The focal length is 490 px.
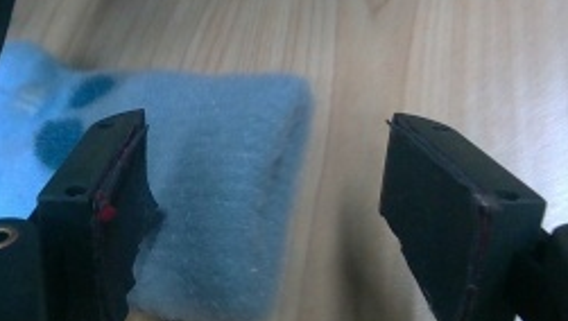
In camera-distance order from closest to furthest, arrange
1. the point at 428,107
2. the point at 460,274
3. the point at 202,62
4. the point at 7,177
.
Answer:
the point at 460,274 → the point at 7,177 → the point at 428,107 → the point at 202,62

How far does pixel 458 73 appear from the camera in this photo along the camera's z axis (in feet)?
0.476

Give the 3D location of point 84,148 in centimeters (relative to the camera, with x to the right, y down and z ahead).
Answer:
(-3.5, -0.2, 8.3)

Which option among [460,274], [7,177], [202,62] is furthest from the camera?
[202,62]

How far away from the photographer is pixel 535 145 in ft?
0.433

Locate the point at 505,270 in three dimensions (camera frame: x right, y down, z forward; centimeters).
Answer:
(3.2, 1.6, 7.7)

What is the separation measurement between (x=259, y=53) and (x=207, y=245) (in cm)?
7.2

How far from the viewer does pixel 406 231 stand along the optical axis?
0.316 feet

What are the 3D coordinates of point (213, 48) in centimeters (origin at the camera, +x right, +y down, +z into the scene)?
(-2.4, -3.8, 16.5)

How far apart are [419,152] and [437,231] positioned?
0.045 ft

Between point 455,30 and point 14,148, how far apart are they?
13.2 centimetres

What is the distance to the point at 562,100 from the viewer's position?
13.6 cm

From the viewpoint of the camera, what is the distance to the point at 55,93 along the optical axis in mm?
139

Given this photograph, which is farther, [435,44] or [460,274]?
[435,44]

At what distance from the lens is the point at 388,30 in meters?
0.156

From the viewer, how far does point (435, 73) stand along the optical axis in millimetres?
146

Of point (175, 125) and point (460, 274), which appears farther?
point (175, 125)

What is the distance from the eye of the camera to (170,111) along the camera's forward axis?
131mm

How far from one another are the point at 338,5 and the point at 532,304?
116 mm

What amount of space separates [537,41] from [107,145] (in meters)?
0.123

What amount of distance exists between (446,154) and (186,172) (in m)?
0.063

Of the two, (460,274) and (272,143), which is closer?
(460,274)

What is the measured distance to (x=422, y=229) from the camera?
0.091 metres
